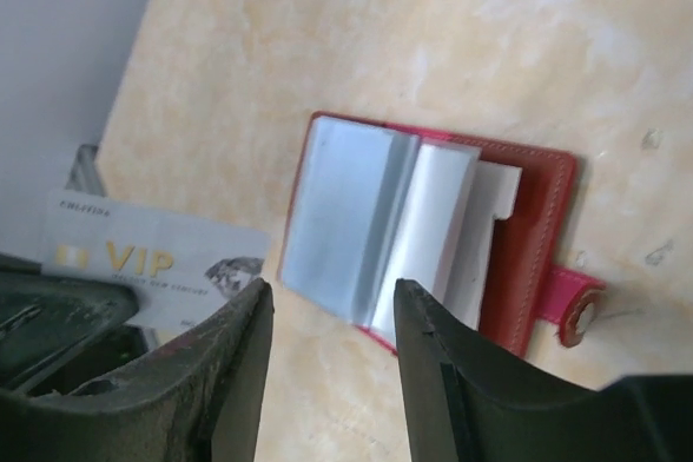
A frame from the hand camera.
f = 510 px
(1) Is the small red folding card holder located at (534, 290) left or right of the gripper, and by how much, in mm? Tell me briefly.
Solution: Around 73 mm right.
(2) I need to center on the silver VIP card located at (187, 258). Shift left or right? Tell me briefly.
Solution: From what I can see, left.
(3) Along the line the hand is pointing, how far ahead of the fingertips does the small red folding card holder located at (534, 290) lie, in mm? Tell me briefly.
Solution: Still 20 mm.
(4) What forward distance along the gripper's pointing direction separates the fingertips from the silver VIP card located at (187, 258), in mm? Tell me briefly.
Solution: Roughly 41 mm.
